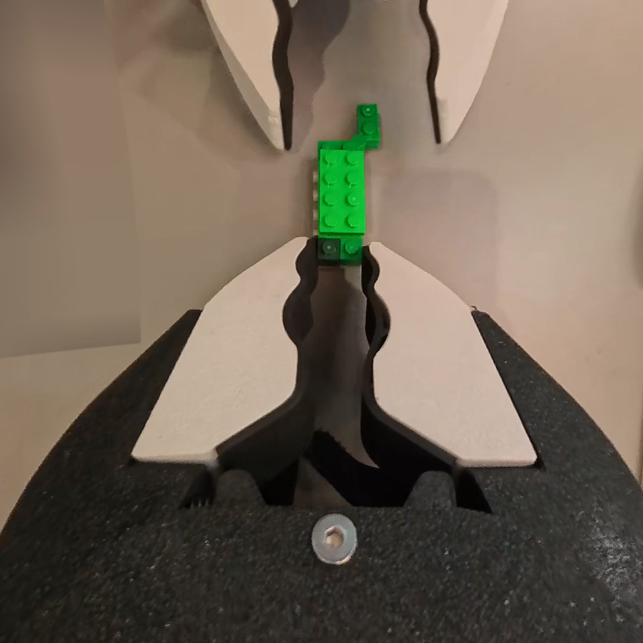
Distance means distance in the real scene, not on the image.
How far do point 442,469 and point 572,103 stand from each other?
0.582 feet

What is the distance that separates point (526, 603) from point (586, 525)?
1.7cm

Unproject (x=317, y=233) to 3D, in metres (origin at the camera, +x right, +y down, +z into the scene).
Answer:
(-0.001, -0.032, 0.134)

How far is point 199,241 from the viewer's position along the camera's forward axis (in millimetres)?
150

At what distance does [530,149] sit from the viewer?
0.155 metres

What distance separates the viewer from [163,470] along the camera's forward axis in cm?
6.6

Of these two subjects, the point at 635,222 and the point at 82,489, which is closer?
the point at 82,489

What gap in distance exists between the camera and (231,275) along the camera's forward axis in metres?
0.150

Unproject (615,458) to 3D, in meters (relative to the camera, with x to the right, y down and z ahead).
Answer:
(0.048, 0.022, 0.064)

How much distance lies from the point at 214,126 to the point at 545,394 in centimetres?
15.0

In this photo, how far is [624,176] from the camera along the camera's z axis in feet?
0.512

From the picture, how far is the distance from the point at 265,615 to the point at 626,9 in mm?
259

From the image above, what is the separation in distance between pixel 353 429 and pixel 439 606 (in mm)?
103

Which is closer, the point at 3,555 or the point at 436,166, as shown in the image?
the point at 3,555

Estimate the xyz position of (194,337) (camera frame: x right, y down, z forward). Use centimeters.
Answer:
(-2.9, 0.3, 8.9)

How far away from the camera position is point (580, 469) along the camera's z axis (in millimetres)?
63

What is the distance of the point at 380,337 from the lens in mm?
92

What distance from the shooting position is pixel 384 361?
8.2 cm

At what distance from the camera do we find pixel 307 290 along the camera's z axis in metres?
0.129

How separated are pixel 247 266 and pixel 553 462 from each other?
118 millimetres
